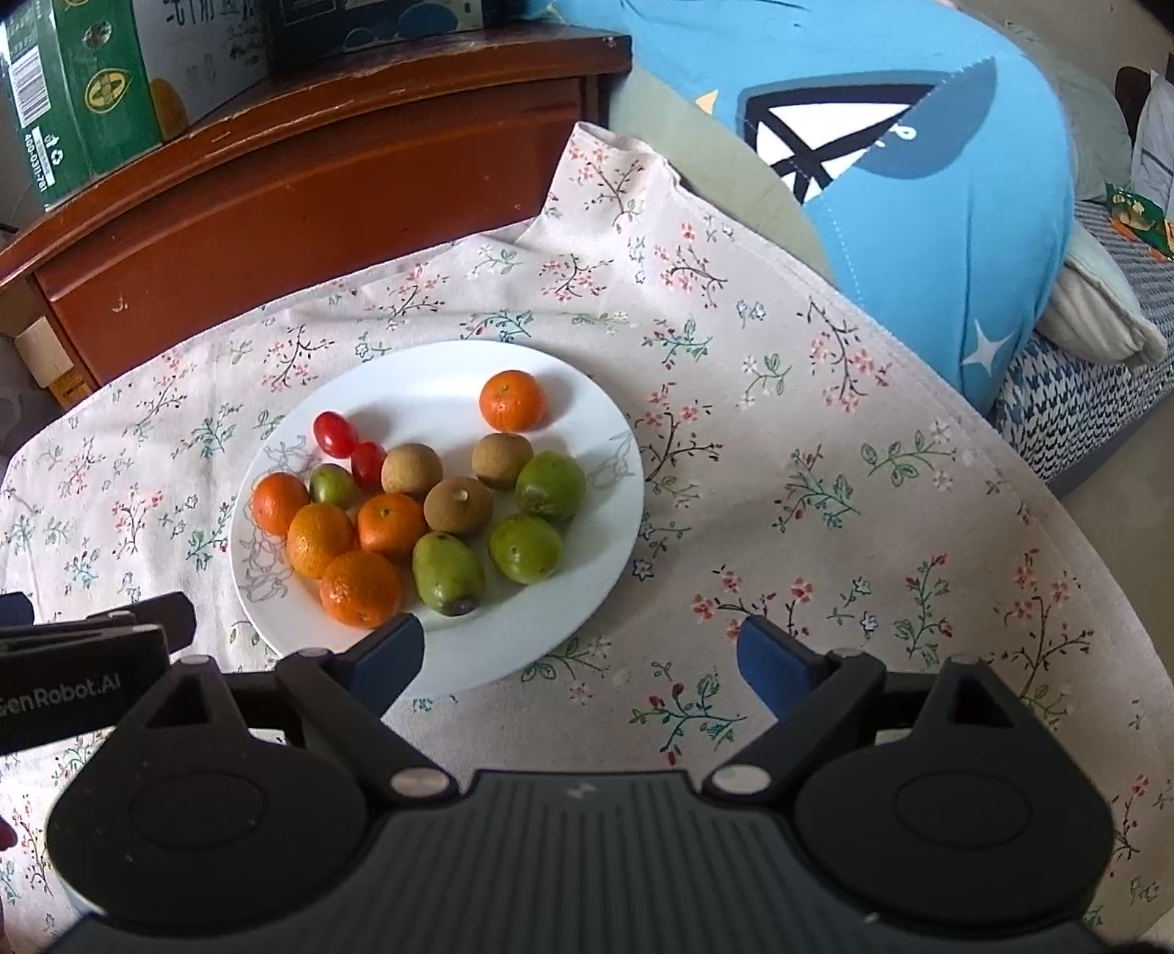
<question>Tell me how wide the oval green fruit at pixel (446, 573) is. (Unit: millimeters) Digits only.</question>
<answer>27</answer>
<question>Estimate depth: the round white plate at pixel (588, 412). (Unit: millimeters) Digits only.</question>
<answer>275</answer>
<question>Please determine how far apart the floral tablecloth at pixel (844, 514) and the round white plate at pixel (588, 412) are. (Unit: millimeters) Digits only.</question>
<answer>138</answer>
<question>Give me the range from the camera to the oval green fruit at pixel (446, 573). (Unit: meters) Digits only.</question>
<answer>0.205</answer>
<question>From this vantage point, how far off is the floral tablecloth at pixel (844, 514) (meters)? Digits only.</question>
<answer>0.243</answer>
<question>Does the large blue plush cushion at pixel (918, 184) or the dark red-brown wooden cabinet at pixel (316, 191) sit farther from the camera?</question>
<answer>dark red-brown wooden cabinet</answer>
